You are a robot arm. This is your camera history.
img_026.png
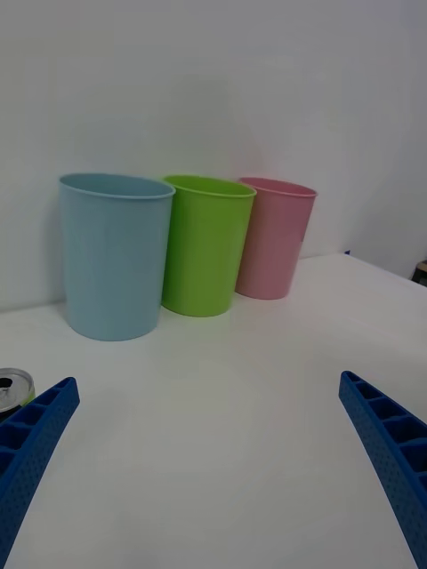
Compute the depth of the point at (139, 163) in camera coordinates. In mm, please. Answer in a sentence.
I'd estimate 597 mm.
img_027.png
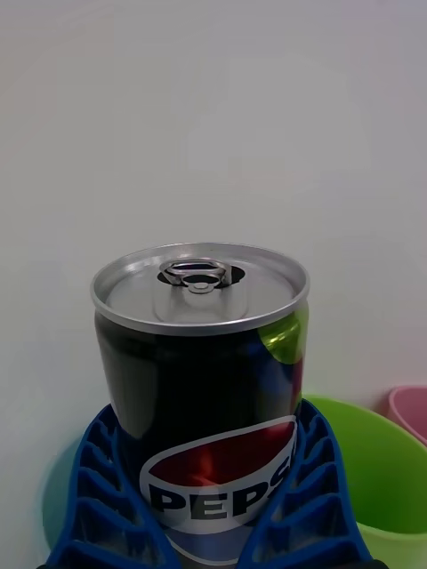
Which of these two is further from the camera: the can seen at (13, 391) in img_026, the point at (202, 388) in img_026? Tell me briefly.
The point at (202, 388) in img_026.
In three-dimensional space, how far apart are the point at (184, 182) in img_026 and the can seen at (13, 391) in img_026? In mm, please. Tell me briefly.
Around 479 mm.
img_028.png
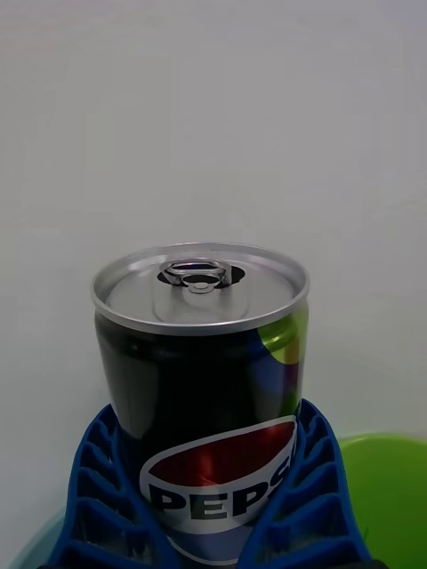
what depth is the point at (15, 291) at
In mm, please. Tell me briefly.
Close to 174 mm.
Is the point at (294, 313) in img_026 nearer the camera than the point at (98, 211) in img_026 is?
no
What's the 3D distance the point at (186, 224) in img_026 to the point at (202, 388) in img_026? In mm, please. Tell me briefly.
Somewhere around 258 mm.
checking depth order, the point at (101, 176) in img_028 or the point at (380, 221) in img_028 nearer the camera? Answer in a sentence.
It looks like the point at (101, 176) in img_028 is nearer.
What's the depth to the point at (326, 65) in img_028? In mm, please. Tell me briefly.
Depth: 175 mm.
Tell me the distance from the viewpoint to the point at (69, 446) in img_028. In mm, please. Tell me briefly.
Around 212 mm.
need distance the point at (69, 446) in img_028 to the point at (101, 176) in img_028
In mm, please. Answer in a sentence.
It comes to 161 mm.
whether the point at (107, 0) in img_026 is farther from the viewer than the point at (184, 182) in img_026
no
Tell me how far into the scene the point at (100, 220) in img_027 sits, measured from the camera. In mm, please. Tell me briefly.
Maybe 257 mm.
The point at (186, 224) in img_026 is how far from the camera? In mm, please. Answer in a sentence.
It's roughly 563 mm from the lens.
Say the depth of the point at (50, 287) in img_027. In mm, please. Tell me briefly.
257 mm or so.
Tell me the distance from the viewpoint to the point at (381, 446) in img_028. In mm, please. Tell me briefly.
276 mm.
